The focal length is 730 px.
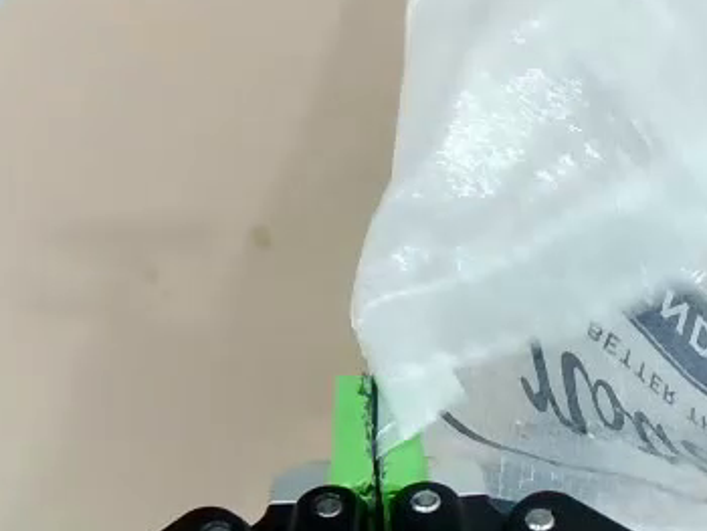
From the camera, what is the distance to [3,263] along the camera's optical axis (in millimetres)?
360

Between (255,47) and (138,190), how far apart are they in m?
0.09

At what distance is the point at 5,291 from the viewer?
36.1 centimetres

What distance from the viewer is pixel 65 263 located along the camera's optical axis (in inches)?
14.22

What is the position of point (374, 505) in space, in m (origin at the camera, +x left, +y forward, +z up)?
(-0.003, 0.116, -0.039)

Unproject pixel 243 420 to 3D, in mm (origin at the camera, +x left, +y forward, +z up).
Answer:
(57, 373, -81)

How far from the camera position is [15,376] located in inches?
14.38

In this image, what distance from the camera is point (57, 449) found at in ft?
1.21

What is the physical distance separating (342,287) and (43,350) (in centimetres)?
16.3

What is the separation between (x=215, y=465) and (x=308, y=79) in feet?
0.67

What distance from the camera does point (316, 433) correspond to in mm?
375

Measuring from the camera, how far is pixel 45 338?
364mm

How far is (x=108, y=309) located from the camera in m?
0.36

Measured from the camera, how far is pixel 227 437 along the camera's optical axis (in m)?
0.37

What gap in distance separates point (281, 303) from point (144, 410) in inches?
3.67

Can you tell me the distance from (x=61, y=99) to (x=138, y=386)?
0.15 meters

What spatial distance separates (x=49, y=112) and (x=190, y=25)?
0.09 m

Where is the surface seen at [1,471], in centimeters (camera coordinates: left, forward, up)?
(19.8, 36.9, -11.7)
